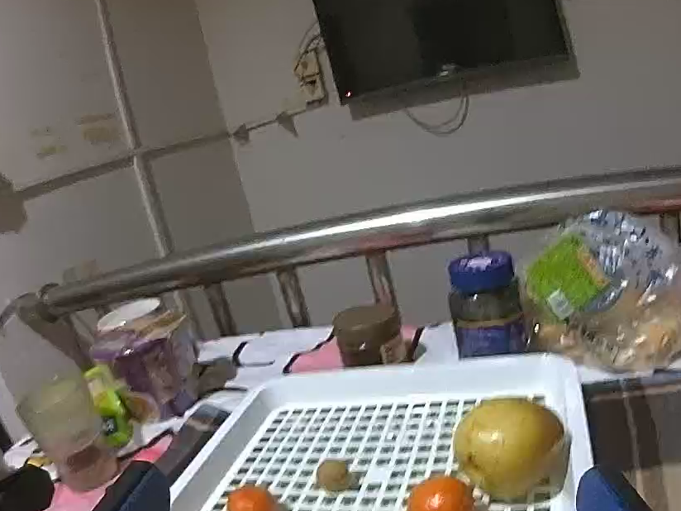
Q1. Estimate the jar at (484,289)'s real width, not how big it looks in the image.
A) 3 centimetres
B) 7 centimetres
A1. B

Q2. Length of the straight line joining the jar at (484,289) and the green label at (567,279)?
A) 15 centimetres
B) 8 centimetres
A2. B

Q3. real length of the jar at (484,289)?
A) 7 centimetres
B) 10 centimetres
A3. B

